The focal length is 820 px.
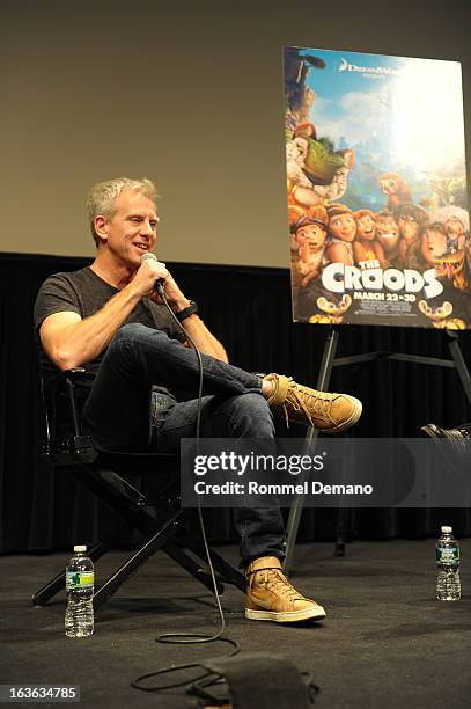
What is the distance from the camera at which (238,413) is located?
201cm

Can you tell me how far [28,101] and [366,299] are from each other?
1.97 meters

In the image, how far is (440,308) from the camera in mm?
3031

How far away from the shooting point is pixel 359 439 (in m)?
4.21

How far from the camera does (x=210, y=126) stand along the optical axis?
13.5 feet

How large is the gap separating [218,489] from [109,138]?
2.27 metres

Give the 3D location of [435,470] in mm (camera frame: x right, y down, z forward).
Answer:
(1029, 598, 4227)

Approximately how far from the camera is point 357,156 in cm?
304

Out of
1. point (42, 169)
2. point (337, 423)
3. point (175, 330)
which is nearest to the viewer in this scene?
point (337, 423)

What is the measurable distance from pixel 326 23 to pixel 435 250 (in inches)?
70.8

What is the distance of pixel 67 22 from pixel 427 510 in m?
2.99

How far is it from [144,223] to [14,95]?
69.2 inches

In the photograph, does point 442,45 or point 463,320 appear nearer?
point 463,320

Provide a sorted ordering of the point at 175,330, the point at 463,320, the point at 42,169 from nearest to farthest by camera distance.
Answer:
the point at 175,330
the point at 463,320
the point at 42,169

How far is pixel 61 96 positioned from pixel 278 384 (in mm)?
2416

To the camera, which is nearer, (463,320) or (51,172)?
(463,320)

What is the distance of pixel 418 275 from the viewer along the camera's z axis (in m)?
3.03

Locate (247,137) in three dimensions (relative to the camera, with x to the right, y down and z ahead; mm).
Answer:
(58, -1094, 4148)

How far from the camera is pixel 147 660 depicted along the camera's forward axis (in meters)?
1.60

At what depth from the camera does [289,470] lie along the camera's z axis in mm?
3959

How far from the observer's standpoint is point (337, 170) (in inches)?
118

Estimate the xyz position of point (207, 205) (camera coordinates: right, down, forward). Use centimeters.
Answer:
(-14, -74, 407)

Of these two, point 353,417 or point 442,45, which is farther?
point 442,45
